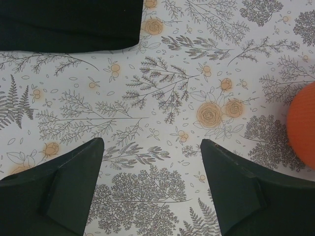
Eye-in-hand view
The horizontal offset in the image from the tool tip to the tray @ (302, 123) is 19.7 cm right.
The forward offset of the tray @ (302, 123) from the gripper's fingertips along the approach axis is 7.6 cm.
